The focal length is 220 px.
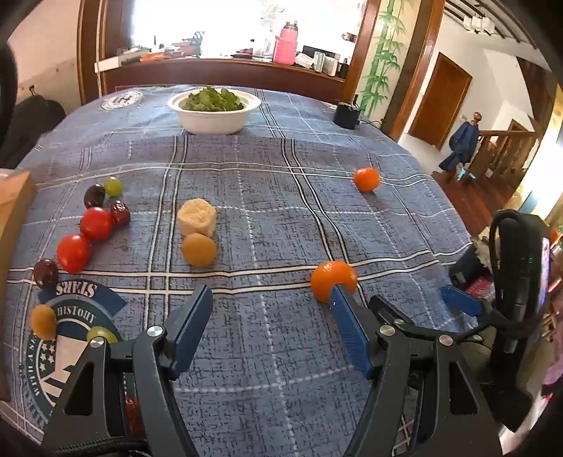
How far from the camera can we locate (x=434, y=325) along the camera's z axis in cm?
18.9

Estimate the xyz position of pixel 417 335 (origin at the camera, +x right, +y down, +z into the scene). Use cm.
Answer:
(6.6, 4.7, 7.2)

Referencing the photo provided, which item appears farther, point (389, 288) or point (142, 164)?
point (142, 164)

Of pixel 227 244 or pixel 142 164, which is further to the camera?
pixel 142 164

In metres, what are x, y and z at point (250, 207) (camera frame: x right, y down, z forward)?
(-0.028, -0.030, 0.290)

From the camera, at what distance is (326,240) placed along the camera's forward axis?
0.273 meters

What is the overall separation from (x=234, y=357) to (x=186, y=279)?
8.3 cm

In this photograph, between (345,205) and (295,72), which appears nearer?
(345,205)

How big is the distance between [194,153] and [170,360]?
35.3 centimetres

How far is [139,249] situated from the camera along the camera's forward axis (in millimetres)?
194

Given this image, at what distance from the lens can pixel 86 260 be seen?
15.5 cm

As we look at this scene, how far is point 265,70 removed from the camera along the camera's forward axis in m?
0.736

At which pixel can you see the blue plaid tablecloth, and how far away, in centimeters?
(282, 211), 30.1 centimeters

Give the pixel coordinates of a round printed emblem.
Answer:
(67, 338)

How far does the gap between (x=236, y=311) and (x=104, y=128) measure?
0.579m

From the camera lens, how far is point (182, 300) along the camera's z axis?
0.169 meters

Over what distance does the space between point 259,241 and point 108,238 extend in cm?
17.5

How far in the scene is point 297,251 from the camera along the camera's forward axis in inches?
9.80

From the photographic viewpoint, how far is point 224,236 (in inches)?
9.39
